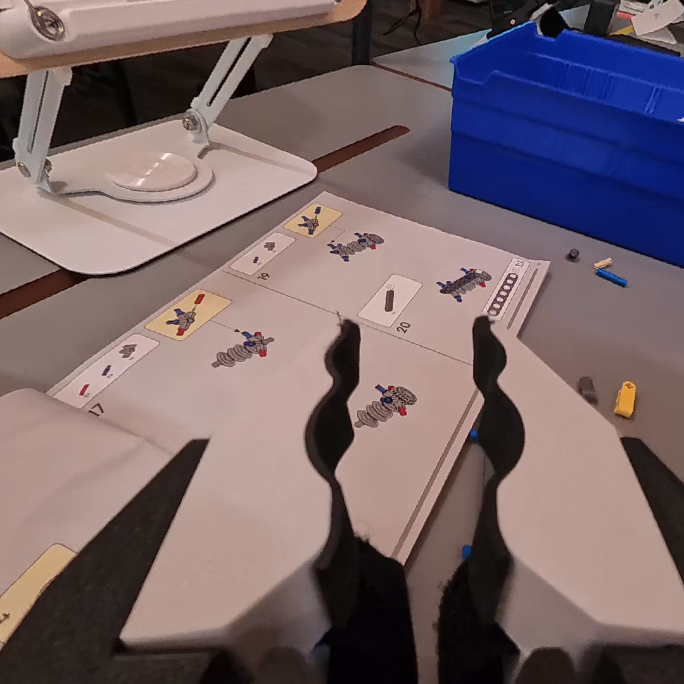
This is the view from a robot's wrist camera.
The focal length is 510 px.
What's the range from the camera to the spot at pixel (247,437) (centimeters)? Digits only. 9.7
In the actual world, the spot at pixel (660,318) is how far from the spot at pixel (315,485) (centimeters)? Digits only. 33.8
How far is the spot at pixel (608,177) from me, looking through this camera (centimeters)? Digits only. 37.4
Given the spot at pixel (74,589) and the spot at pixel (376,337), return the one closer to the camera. spot at pixel (74,589)
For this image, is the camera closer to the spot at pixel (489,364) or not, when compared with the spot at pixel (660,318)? yes
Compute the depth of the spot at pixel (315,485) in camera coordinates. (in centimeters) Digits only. 8.4
